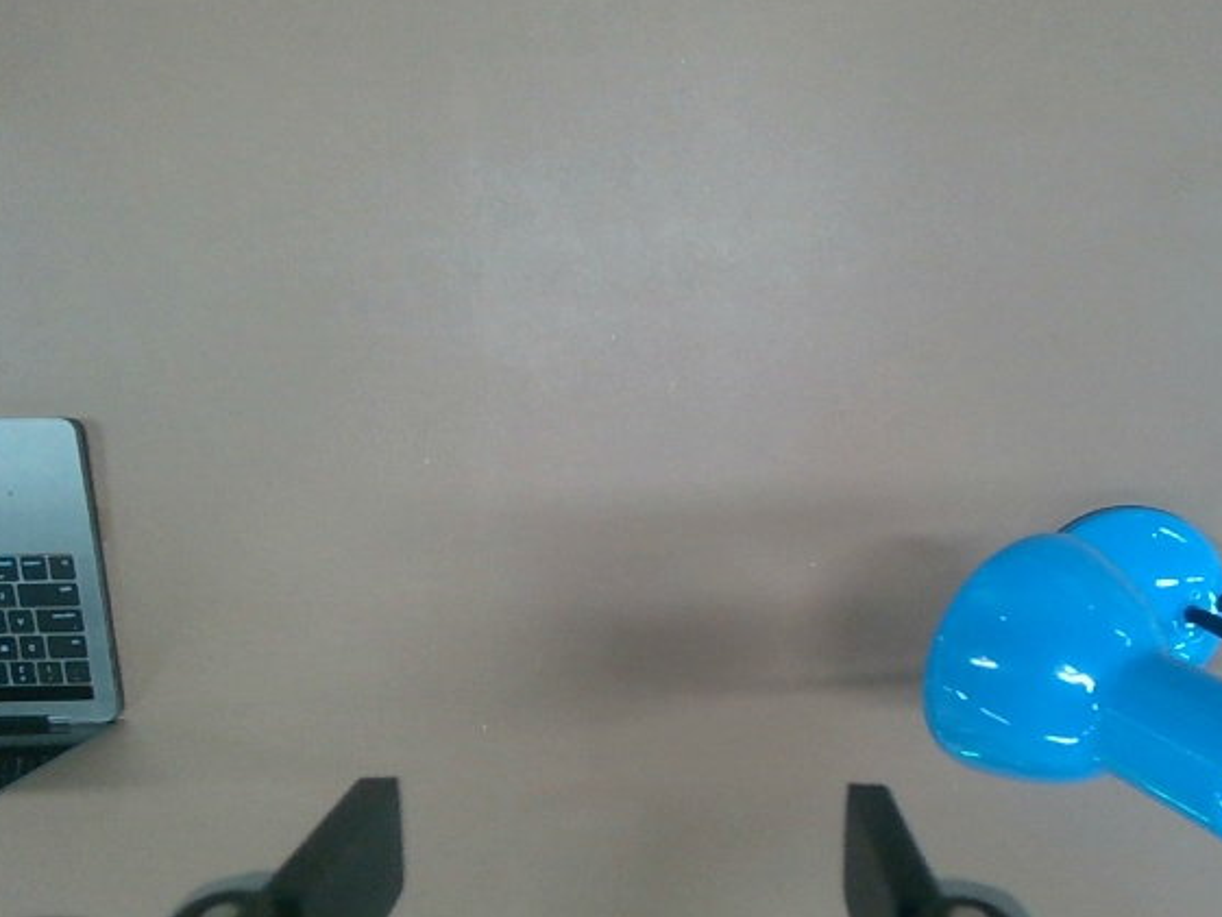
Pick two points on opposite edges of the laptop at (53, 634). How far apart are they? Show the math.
Actual size ≈ 23.5 cm
Edge pixels: (53, 419), (53, 756)
Size in the image = 756 − 419 = 337 px
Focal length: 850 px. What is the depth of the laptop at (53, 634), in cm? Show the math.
Depth = focal length × actual size ÷ size in the image = 850 × 23.5 ÷ 337 = 59.3 cm
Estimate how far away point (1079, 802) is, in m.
0.61
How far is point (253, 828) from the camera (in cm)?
60.3
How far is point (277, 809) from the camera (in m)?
0.60
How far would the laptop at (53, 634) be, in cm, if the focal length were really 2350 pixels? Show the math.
Depth = focal length × actual size ÷ size in the image = 2350 × 23.5 ÷ 337 = 163.9 cm
